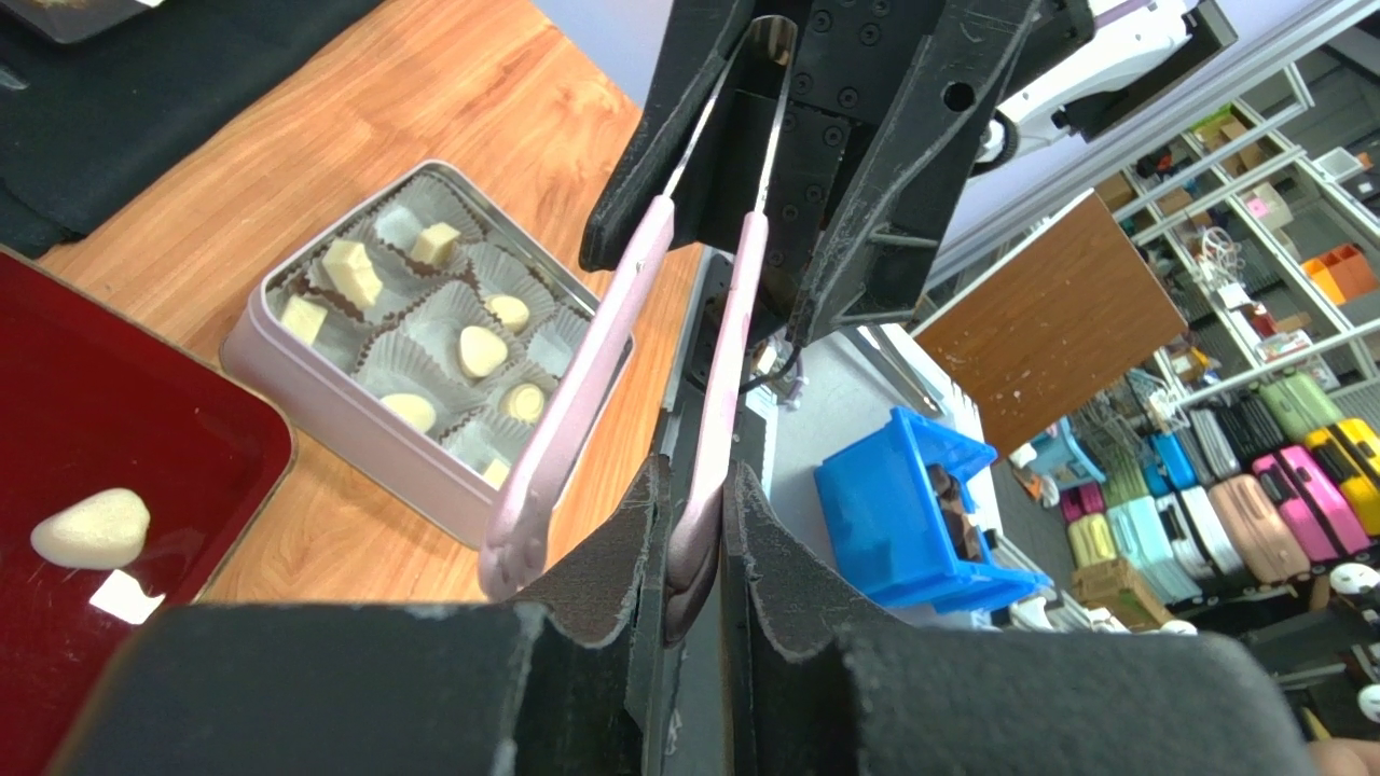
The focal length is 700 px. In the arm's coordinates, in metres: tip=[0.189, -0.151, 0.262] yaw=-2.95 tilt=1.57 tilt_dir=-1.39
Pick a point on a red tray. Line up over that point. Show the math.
Red tray: at (97, 404)
Going straight down, the gripper lands at: (299, 720)
Offset right in the picture ≈ -0.123 m
Offset up in the picture ≈ 0.105 m
Picture right, in the arm's axes = (cos(yaw), sin(yaw)) = (cos(-2.95), sin(-2.95)) = (-0.982, -0.190)
Picture up, in the arm's axes = (-sin(yaw), cos(yaw)) = (0.190, -0.982)
Move = offset right × picture right + offset up × picture up = -0.123 × (-0.982, -0.190) + 0.105 × (0.190, -0.982) = (0.141, -0.080) m
New position = tip + move = (0.189, -0.151) + (0.141, -0.080) = (0.330, -0.231) m
Distance to move = √(0.141² + (-0.080)²) = 0.162 m
Lined up before moving (within 0.02 m)? 0.162 ≥ 0.02, so no
